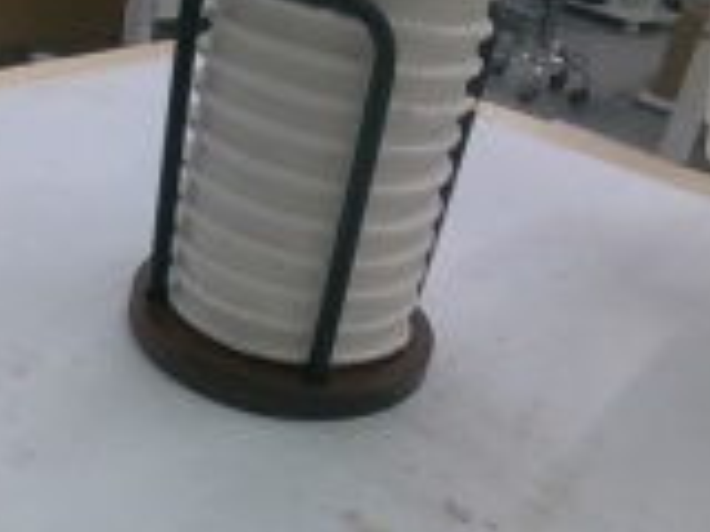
Can you see whether pixel (552, 401) or pixel (366, 99) is farther from the camera? Answer in a sentence. That would be pixel (552, 401).
Where along the depth axis is pixel (24, 489), counting from the camera, in millimetres? Tell me briefly. Estimated at 246 millimetres.
Is pixel (290, 352) more distant from the camera than 140 millimetres? Write 1 for yes and 0 for no. 1
